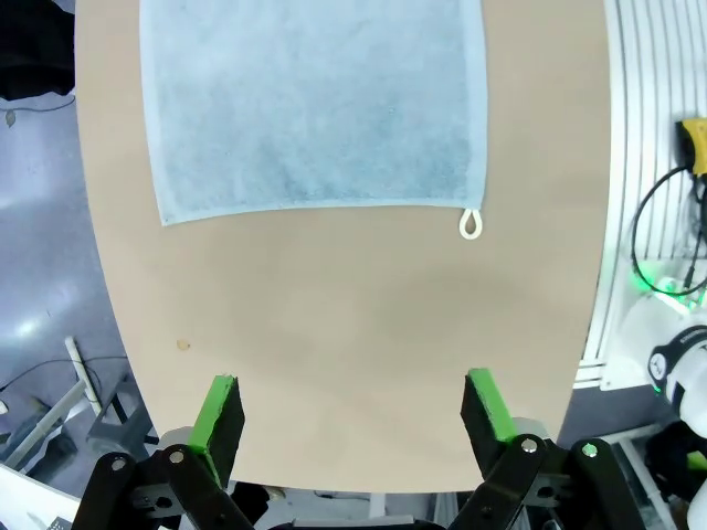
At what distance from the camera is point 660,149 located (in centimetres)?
45.3

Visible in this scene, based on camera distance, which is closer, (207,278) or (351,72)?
(351,72)

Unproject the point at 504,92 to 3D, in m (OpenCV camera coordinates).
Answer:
(0.146, -0.172, 0.337)

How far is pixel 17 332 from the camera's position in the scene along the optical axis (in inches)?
67.76

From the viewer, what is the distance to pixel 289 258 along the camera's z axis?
0.419 metres

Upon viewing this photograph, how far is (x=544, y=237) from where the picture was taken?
38.4 cm

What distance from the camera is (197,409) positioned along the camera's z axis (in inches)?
20.21

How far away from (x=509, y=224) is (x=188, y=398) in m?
0.464

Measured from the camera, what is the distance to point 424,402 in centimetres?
46.9

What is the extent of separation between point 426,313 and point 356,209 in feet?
0.444

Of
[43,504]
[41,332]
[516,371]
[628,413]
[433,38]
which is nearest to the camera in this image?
[433,38]

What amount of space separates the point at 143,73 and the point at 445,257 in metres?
0.384

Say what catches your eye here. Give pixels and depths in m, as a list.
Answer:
- small white loop tag [472, 224]: 0.388 m

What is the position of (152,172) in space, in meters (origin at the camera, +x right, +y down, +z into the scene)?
(-0.220, -0.110, 0.398)

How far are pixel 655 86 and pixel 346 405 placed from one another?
63.4 cm

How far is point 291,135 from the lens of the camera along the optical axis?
0.372 metres

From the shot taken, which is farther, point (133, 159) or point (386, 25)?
point (133, 159)

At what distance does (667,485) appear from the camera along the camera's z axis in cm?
126.6
